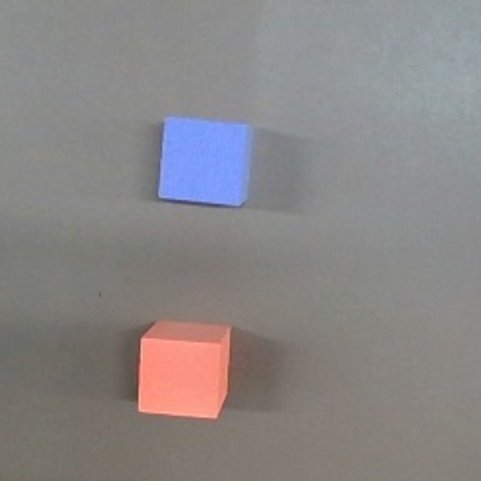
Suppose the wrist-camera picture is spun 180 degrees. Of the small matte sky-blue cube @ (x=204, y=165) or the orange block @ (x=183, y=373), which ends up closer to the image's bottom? The small matte sky-blue cube.
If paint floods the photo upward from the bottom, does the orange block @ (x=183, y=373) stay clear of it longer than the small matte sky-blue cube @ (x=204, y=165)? No.
